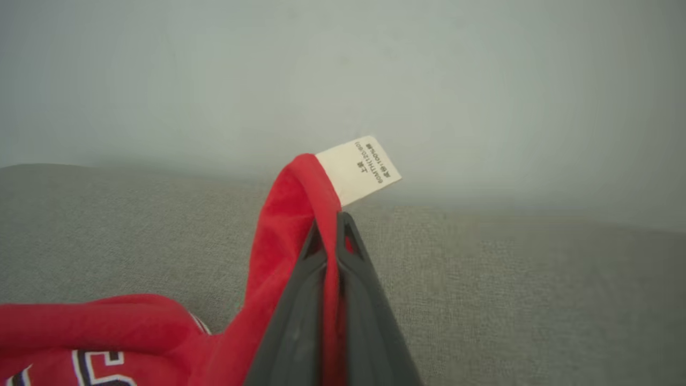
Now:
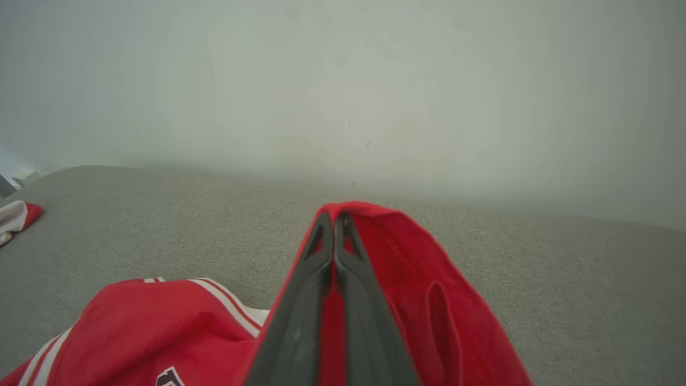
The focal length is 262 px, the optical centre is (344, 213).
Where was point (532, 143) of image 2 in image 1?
[516, 133]
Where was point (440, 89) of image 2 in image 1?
[414, 71]
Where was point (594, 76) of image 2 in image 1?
[584, 56]
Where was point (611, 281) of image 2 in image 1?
[621, 290]
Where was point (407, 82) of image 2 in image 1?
[377, 63]
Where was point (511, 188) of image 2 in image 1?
[492, 184]
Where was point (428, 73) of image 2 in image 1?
[401, 52]
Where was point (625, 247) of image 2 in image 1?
[627, 248]
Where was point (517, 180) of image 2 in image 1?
[500, 175]
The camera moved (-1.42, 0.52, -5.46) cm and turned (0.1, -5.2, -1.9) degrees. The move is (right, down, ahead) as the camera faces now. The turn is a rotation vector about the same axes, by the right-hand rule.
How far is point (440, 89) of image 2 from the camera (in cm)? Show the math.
In image 1: (414, 71)
Lens distortion: small
Without the rotation = (414, 71) rotated by (-0.1, 5.2, 1.9) degrees = (445, 70)
Parallax in y = 70 - 89 = -19 px
Pixels from centre = 70 - 213 = -143 px
Depth = (focal length · move down - pixels from centre · move ahead) / parallax = (262 · 0.52 - (-143) · (-5.46)) / (-19) = (136.24 - 780.78) / (-19) = -644.54 / (-19) = 33.9 cm
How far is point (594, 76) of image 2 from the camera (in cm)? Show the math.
In image 1: (584, 56)
Lens distortion: too large to triangulate
Estimated depth ≈ 28.7 cm
